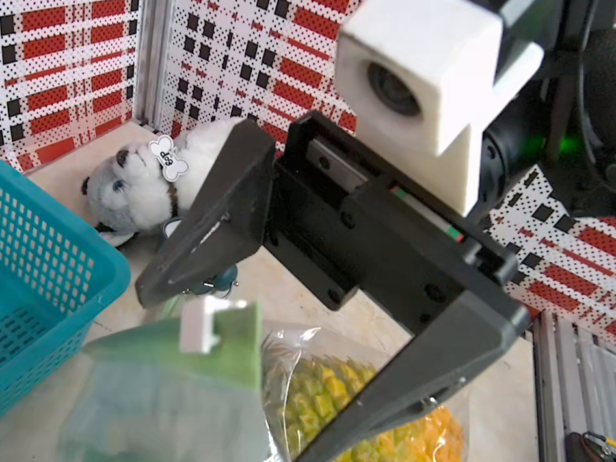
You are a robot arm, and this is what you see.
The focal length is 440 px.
Prompt: Report the depth value at point <209, 40>.
Response: The depth is 71.0cm.

Prompt: What depth does the camera see point <604, 251> at?
Response: Roughly 68.4cm.

Prompt: How far off is point <375, 413> from whoever took this picture?
Response: I'd estimate 14.2cm.

Prompt: From the camera, how far is point <591, 396>?
Response: It's 63.8cm away.

Prompt: closest to cam between point <588, 382> and point <184, 257>?
Response: Point <184, 257> is closer to the camera.

